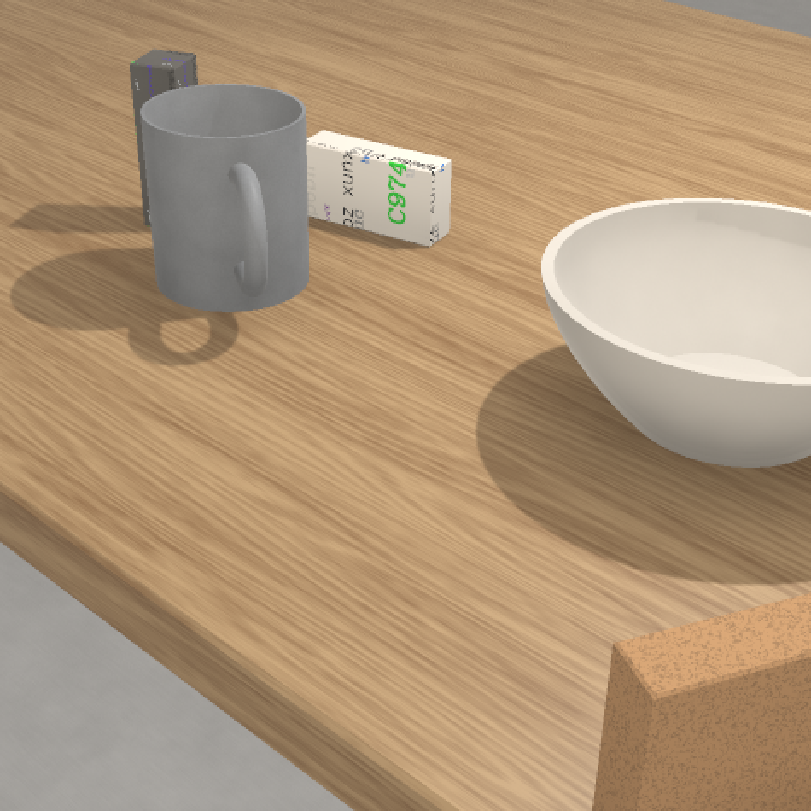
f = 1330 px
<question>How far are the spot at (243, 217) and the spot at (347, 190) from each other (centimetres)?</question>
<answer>13.5</answer>
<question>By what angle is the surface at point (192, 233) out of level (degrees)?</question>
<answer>90</answer>
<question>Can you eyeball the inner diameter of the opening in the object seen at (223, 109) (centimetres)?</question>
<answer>6.8</answer>
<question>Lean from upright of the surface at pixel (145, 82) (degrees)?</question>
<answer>0</answer>
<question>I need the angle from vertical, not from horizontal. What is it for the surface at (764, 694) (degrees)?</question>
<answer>0</answer>
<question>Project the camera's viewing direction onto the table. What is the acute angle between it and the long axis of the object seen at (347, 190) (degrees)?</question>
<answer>61</answer>
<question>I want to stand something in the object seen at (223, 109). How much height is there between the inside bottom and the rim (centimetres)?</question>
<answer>7.8</answer>
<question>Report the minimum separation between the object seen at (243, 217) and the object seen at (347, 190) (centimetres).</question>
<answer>4.2</answer>
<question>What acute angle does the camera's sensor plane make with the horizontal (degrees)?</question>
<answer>58</answer>
